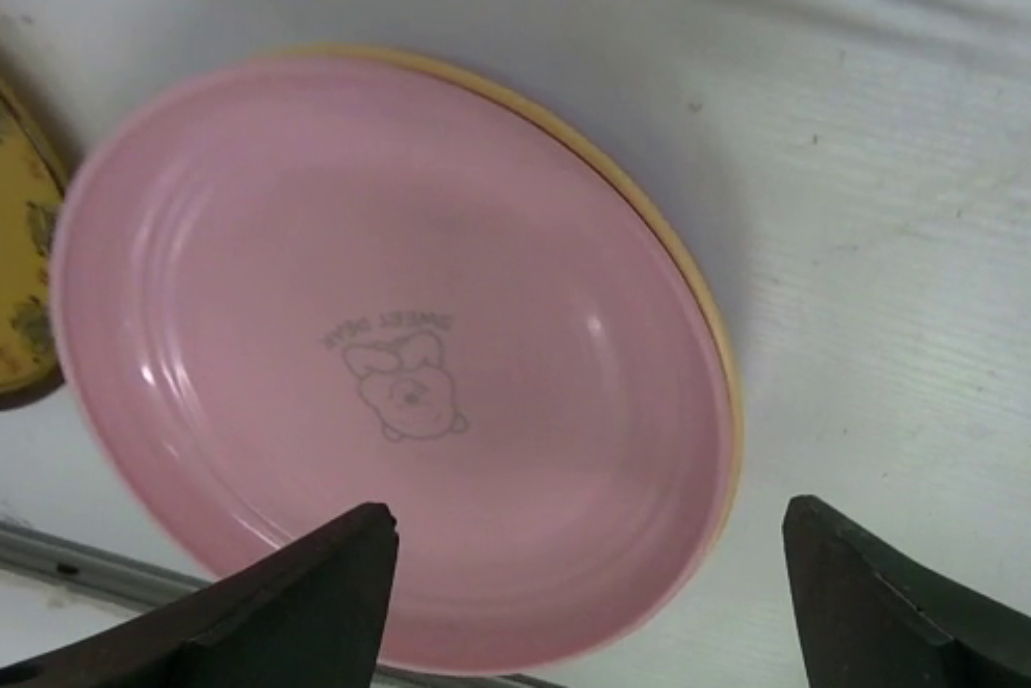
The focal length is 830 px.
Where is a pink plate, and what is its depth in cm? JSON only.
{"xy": [348, 287], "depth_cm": 25.0}
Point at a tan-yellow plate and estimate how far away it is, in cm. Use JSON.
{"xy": [5, 175], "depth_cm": 26.0}
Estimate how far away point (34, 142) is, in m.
0.246
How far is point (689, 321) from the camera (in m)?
0.218
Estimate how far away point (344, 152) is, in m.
0.219
